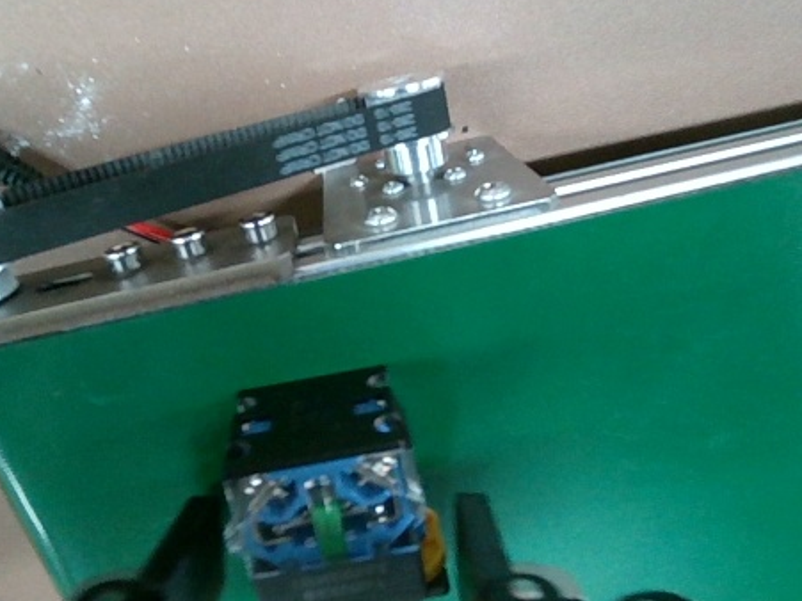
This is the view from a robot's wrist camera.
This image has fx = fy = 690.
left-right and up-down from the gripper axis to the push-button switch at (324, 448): Left: 0.000 m, then up: 0.032 m
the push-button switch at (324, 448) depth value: 0.129 m
